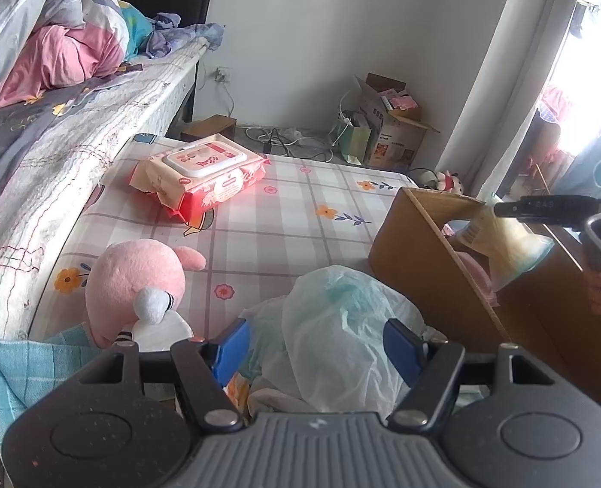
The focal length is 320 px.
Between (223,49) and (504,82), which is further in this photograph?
(223,49)

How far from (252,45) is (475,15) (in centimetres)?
123.7

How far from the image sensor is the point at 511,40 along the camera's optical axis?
1.09 meters

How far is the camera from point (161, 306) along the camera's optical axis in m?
0.21

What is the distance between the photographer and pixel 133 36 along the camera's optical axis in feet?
3.09

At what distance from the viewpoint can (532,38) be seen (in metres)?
1.07

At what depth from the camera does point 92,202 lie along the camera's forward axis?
14.54 inches

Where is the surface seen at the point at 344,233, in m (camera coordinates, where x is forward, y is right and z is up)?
(0.455, 0.063, 0.015)

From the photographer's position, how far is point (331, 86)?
177.9 cm

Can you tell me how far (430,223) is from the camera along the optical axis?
306mm

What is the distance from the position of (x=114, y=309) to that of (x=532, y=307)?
561 mm

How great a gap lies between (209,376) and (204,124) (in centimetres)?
146.7

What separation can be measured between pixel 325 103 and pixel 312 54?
331 millimetres

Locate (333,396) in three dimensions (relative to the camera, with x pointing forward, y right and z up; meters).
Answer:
(0.174, 0.019, -0.091)

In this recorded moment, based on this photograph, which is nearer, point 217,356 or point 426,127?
point 217,356

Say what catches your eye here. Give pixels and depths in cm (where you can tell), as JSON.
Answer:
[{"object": "open cardboard box", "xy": [421, 249], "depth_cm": 31.4}, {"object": "light blue cloth", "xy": [8, 364]}, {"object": "white plastic bag", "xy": [335, 313], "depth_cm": 21.1}, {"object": "pink plush", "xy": [138, 274], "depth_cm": 23.2}, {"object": "yellowish tissue pack", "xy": [511, 244]}, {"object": "checked mattress", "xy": [270, 223], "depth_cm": 43.7}]

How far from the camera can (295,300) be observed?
244 millimetres

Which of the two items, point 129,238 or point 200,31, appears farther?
point 200,31
